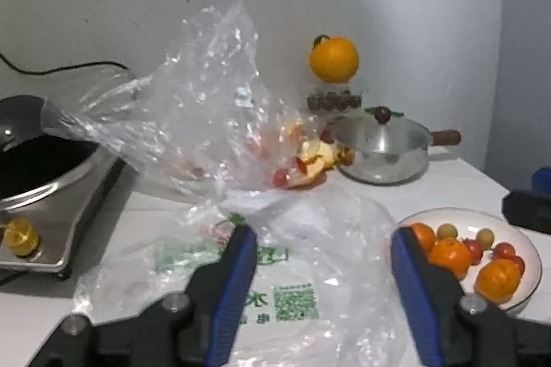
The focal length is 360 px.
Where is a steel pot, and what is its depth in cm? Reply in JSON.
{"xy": [376, 161], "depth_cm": 53.4}
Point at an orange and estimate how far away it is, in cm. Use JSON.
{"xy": [450, 252], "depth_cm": 33.5}
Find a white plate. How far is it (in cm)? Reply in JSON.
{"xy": [469, 221], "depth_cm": 41.8}
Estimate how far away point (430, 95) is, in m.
0.907
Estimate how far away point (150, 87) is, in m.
0.389
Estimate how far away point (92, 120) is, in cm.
46.9
